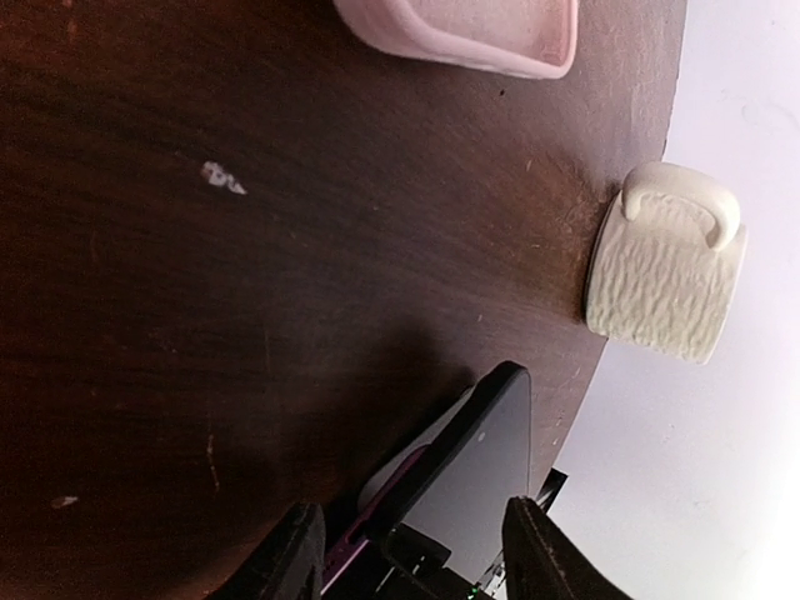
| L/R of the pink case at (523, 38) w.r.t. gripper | right |
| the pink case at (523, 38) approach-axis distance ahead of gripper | 1.4 inches |
